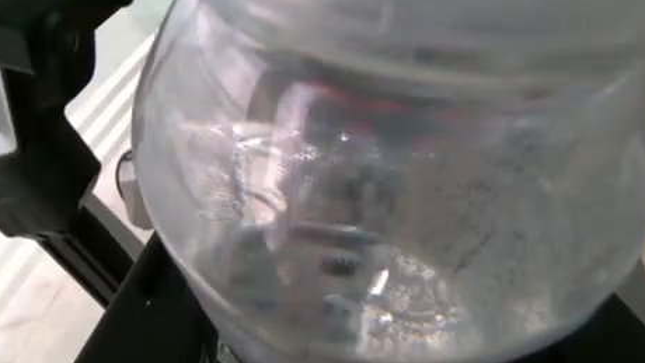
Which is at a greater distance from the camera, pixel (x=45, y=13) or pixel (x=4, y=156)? pixel (x=4, y=156)
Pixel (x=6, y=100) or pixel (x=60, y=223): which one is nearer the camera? pixel (x=6, y=100)
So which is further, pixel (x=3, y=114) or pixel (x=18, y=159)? pixel (x=18, y=159)
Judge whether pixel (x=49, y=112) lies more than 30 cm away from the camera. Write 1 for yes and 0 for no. 0
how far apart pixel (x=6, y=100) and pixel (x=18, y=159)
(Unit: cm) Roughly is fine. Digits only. 6
